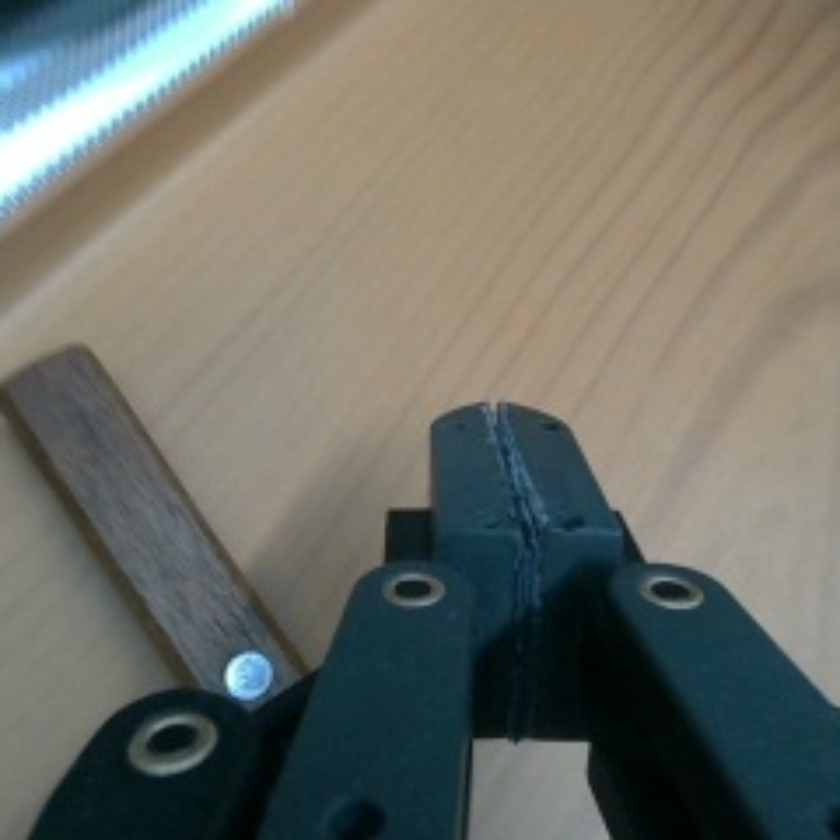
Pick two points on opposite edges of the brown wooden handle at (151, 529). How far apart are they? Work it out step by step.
True span ≈ 1.5 cm
Edges: (102, 562), (190, 504)
Span in pixels = √((190 - 102)² + (562 - 504)²) = 105 px
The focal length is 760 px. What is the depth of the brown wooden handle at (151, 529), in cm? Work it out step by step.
Depth = focal length × true span / span in pixels = 760 × 1.5 / 105 = 10.9 cm
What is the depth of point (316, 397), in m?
0.137
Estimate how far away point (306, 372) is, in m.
0.139
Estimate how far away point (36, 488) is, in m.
0.119
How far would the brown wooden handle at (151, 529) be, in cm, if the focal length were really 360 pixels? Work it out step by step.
Depth = focal length × true span / span in pixels = 360 × 1.5 / 105 = 5.1 cm
